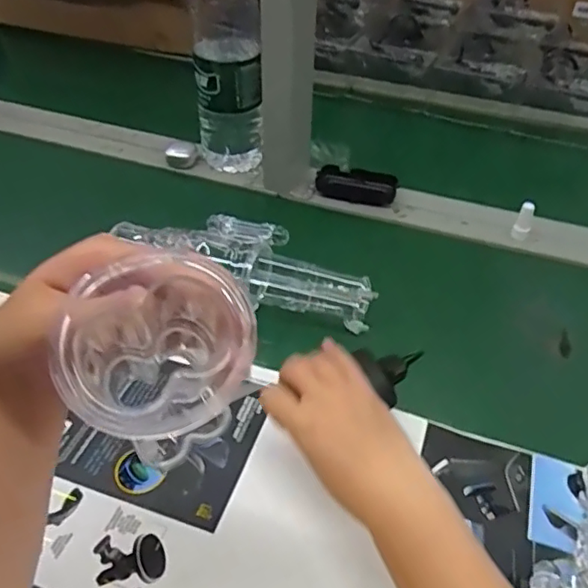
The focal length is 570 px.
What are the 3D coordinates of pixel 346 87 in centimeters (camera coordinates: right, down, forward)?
(9.7, -37.7, 105.0)

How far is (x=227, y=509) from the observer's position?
1.490 ft

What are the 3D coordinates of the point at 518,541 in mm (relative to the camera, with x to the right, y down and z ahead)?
(176, 195, 445)

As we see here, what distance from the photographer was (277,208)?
80.0cm

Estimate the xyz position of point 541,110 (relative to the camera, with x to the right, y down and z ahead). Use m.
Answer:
(0.423, -0.313, 0.972)

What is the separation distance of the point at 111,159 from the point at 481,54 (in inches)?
26.42

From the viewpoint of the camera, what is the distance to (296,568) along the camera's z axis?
0.419 meters

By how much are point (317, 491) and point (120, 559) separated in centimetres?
15.6

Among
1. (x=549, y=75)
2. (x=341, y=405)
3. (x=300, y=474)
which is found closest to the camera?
(x=341, y=405)

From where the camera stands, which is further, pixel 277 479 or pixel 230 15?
pixel 230 15

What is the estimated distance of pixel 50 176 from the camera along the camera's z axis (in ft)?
3.150

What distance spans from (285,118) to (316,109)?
346mm

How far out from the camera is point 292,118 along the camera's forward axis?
2.440 feet

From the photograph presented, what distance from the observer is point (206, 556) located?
43.0 centimetres

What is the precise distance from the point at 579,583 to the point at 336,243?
479mm

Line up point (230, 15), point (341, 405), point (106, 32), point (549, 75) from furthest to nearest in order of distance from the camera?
point (106, 32), point (549, 75), point (230, 15), point (341, 405)

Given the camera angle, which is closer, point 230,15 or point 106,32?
point 230,15

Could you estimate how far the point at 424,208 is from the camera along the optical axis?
2.488 ft

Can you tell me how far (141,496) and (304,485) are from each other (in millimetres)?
133

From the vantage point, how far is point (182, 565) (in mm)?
425

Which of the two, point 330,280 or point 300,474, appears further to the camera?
point 330,280

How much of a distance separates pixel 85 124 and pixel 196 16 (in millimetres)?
312

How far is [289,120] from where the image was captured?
2.453ft
